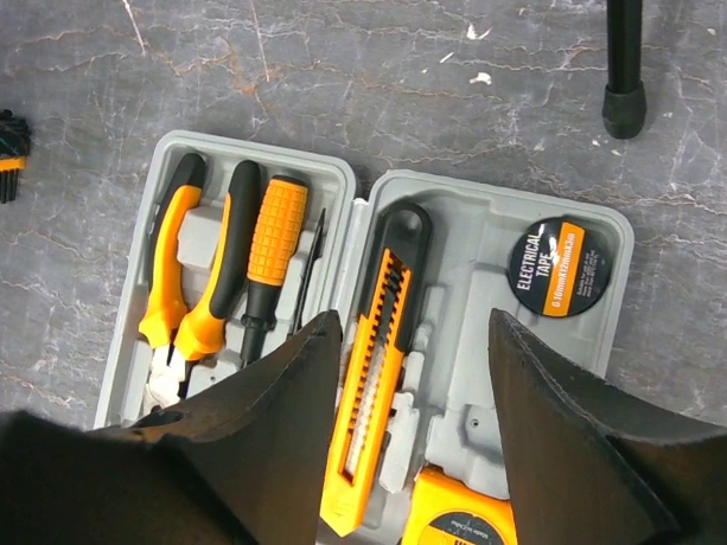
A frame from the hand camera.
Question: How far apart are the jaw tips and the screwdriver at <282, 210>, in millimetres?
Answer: 133mm

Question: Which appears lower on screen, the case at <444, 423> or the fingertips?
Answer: the case at <444, 423>

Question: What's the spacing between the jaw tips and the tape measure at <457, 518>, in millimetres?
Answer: 124mm

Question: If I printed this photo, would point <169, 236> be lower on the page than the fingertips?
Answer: no

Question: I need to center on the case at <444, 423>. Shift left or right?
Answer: right

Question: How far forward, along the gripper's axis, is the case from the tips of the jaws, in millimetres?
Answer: 12mm

